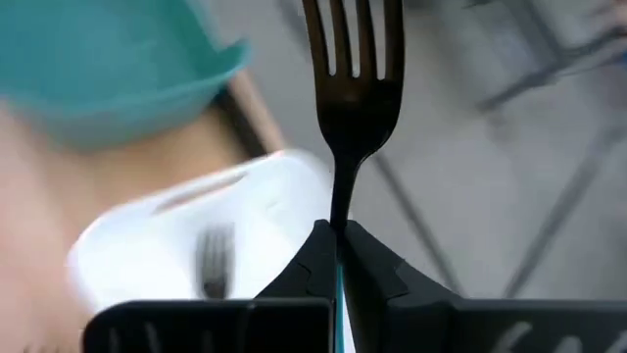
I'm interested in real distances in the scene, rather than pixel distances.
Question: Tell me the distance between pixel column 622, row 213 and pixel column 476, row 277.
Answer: 2.400 m

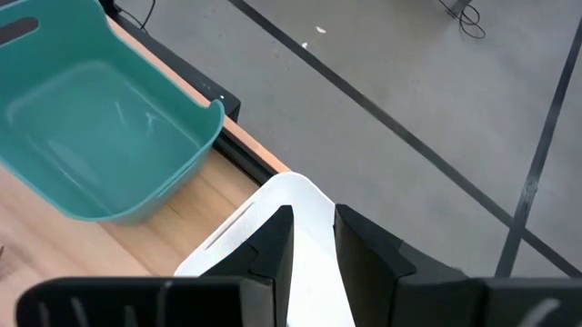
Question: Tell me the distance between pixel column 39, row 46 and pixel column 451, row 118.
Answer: 1.862 m

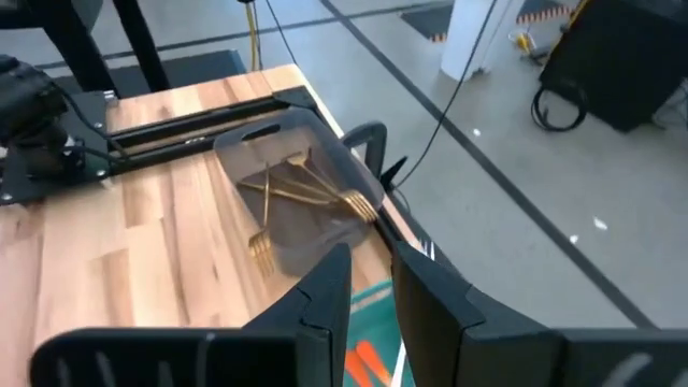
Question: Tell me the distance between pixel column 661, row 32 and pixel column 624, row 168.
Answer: 0.637 m

